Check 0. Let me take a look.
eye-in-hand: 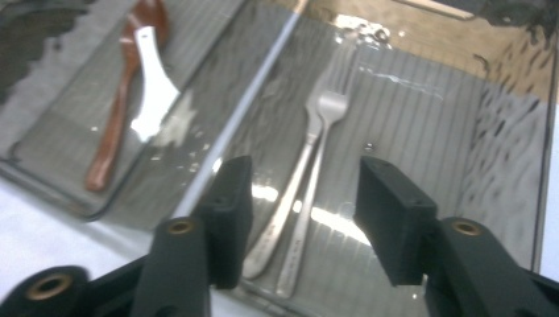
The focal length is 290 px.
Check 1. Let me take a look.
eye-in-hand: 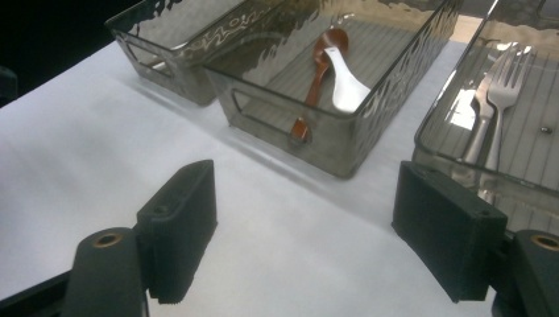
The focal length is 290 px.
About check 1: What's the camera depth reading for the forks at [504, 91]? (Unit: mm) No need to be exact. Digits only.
279
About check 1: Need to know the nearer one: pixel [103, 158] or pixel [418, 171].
pixel [418, 171]
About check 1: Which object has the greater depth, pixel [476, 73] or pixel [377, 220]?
pixel [476, 73]
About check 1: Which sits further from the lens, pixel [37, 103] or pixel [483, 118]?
pixel [37, 103]
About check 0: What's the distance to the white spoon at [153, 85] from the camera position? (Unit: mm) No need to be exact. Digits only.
233
